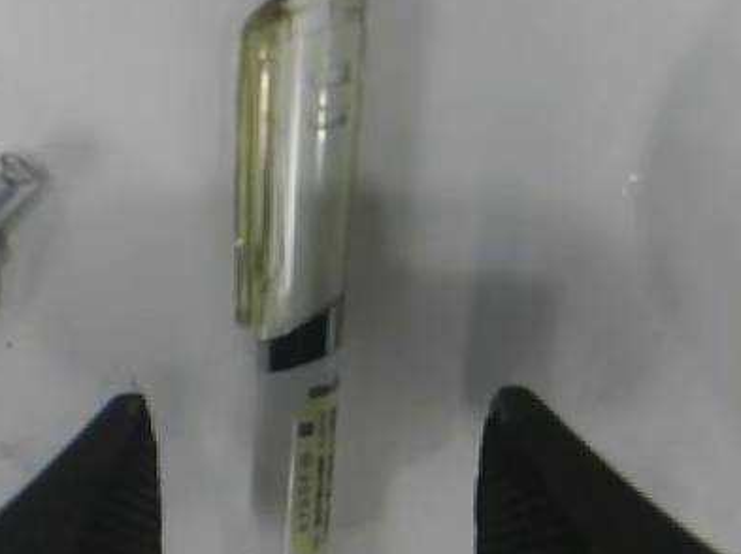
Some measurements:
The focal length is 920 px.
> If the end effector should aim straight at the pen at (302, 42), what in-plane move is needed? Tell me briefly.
Correction is 1 millimeter to the left and 46 millimeters up.
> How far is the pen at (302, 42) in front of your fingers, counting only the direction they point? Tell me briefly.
Roughly 15 millimeters.
